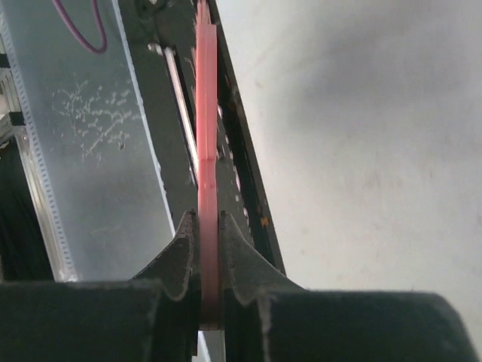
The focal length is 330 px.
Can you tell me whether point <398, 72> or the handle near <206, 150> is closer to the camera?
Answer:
The handle near <206, 150>.
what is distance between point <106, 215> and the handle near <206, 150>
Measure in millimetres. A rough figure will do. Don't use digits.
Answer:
Four hundred twenty-two millimetres.
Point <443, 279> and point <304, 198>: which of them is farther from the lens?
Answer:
Point <304, 198>.
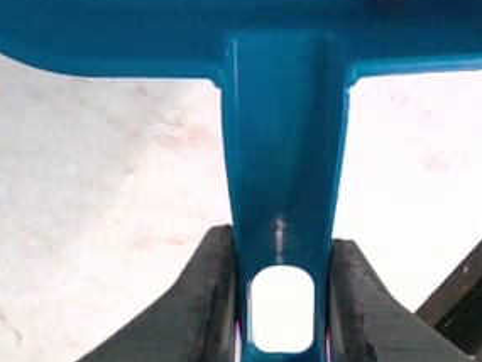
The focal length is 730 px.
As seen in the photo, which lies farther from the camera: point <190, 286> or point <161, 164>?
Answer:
Point <161, 164>.
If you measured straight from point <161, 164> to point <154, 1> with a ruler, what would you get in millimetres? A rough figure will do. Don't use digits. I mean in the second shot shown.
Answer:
One hundred twelve millimetres.
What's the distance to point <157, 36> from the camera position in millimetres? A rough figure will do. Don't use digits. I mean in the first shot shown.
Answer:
Three hundred seventy-five millimetres.
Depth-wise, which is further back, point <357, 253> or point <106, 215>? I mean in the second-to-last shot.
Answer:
Point <106, 215>.
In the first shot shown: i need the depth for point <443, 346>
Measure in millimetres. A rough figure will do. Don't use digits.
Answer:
Thirty-three millimetres.
